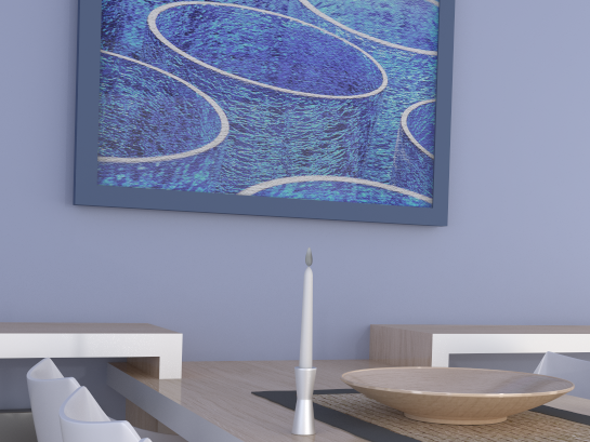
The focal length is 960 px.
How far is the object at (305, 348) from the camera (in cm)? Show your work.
Opposite edges: (307, 252), (303, 435)
Real span ≈ 34.1 cm
Span in pixels = √((307 - 303)² + (435 - 252)²) = 183 px
Depth = focal length × real span / span in pixels = 960 × 34.1 / 183 = 178.9 cm
